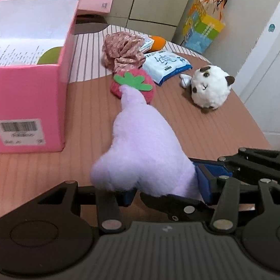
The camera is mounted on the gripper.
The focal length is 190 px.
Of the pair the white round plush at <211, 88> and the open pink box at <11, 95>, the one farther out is the white round plush.
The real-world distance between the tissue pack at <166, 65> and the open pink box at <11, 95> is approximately twenty-eight centimetres.
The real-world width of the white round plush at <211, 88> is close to seven centimetres.
